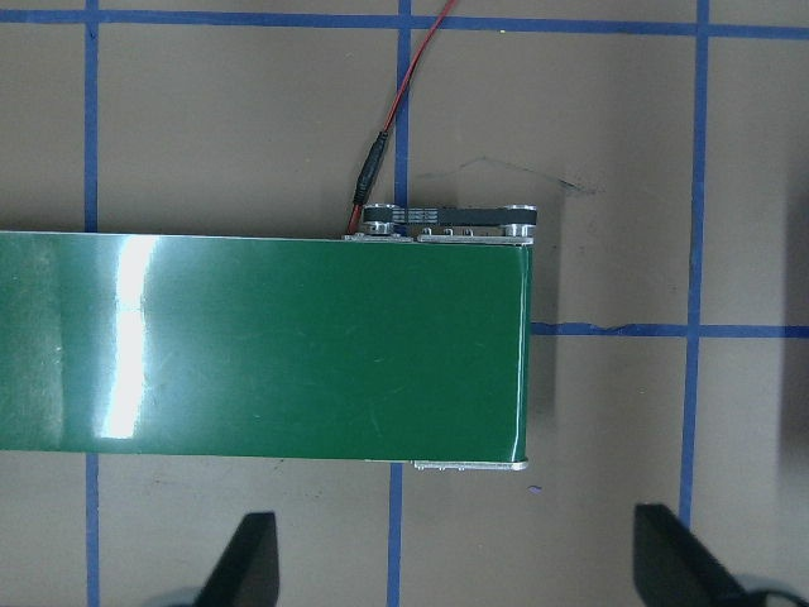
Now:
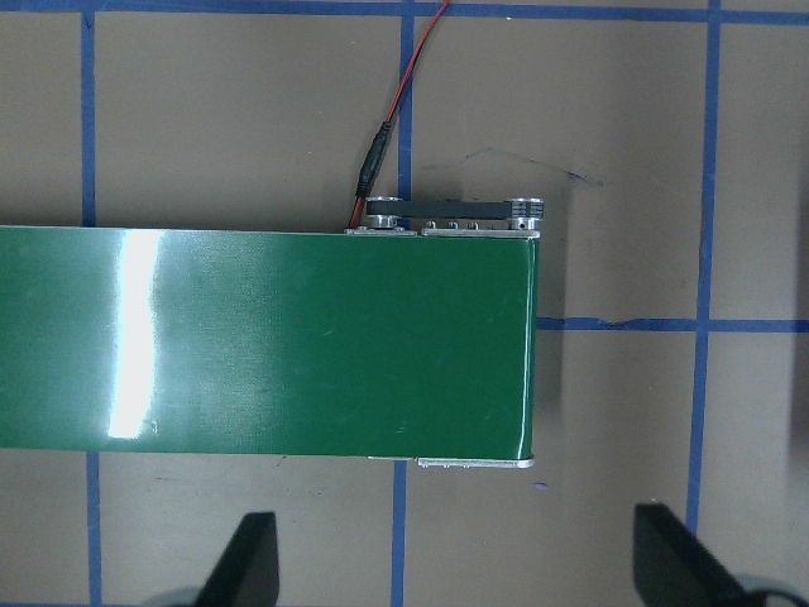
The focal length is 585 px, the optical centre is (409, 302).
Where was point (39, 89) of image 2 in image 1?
[43, 97]
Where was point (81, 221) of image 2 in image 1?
[83, 227]
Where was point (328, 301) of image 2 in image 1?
[325, 306]
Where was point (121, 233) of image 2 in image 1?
[118, 238]
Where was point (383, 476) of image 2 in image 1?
[380, 478]
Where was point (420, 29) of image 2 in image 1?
[416, 41]
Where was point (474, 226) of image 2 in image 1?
[469, 233]
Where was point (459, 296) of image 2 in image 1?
[454, 301]
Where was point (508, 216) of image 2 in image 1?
[502, 223]
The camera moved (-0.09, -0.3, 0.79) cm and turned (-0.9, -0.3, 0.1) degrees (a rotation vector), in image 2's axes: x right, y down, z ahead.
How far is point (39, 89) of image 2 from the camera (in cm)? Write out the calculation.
In image 1: (43, 97)
Lens distortion: small
Without the rotation = (43, 97) rotated by (0.9, 0.3, -0.1) degrees = (45, 88)
Shift in x = 45 - 39 = 6 px, too small to triangulate
Depth by eye ≈ 44.1 cm
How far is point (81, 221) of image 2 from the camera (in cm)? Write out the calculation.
In image 1: (83, 227)
Lens distortion: small
Without the rotation = (83, 227) rotated by (0.9, 0.3, -0.1) degrees = (86, 218)
Shift in x = 86 - 81 = 5 px, too small to triangulate
Depth by eye ≈ 44.9 cm
